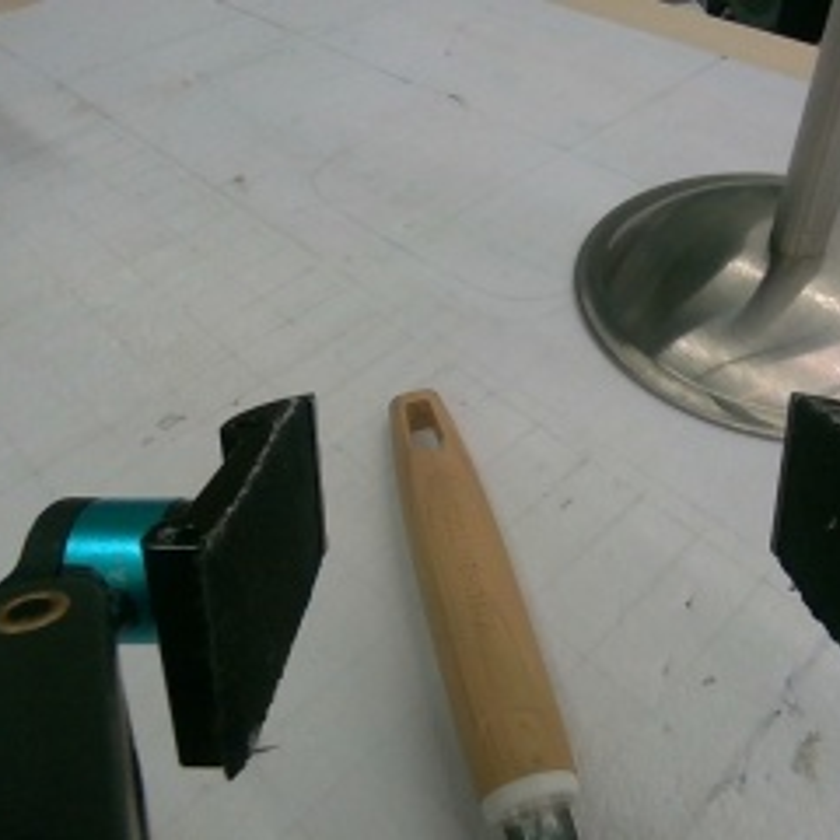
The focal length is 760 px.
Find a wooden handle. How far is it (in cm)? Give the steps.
Position in the image: (495, 677)
Edges: (426, 602), (513, 576)
Apparent span = √((513 − 426)² + (602 − 576)²) = 91 px
Physical span ≈ 2.1 cm
Distance = focal length × physical span ÷ apparent span = 760 × 2.1 ÷ 91 = 17.5 cm
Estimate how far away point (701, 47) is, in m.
0.406
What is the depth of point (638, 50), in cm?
40.6
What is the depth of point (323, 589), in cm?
19.8
